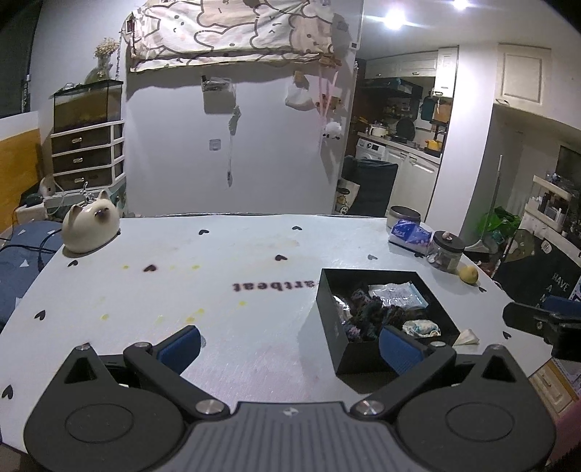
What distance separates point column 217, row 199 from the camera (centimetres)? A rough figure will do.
about 133 centimetres
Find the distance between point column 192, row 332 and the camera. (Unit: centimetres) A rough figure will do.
about 13 centimetres
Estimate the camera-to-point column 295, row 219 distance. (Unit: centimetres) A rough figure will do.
about 80 centimetres
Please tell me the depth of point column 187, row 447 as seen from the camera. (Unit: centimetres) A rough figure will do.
about 4 centimetres
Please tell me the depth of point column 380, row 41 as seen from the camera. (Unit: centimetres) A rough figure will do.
about 188 centimetres
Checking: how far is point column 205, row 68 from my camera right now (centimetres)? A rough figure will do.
about 95 centimetres
